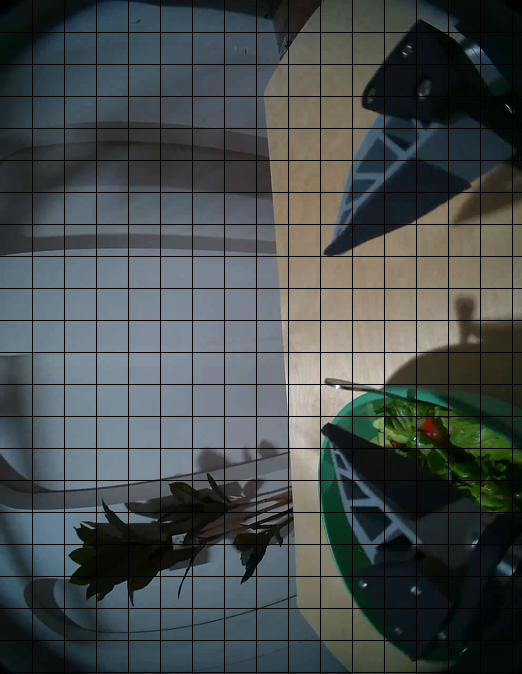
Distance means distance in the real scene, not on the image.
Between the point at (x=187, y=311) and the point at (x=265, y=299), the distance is 0.45 metres.
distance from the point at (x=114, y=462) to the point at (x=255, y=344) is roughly 1.08 metres
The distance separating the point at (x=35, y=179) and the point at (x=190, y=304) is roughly 1.25 metres.
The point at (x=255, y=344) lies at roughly 1.65 metres from the camera.
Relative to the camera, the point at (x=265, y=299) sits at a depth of 1.49 metres.
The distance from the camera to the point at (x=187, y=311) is 1.33 metres.
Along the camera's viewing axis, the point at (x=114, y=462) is 1.34 metres out.
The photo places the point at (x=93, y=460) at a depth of 1.30 metres.
